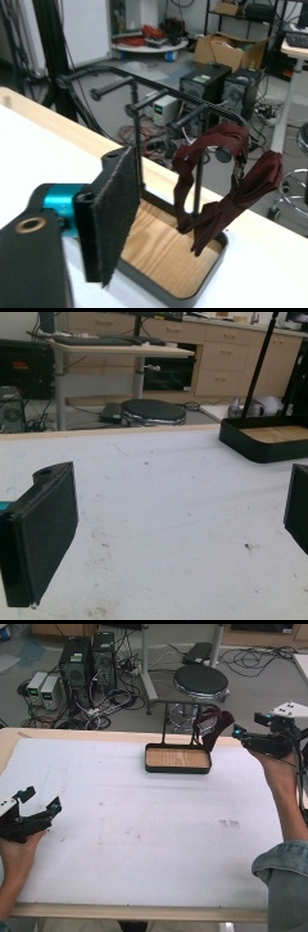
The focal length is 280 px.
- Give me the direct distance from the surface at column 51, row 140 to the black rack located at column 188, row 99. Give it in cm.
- The distance is about 35.2 cm.
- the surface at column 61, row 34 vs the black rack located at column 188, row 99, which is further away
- That would be the surface at column 61, row 34.
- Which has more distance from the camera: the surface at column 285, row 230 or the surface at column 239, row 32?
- The surface at column 239, row 32 is the more distant one.
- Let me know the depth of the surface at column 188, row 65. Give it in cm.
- 276.3 cm.
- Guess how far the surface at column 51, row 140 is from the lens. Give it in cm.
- Estimated at 53.8 cm.
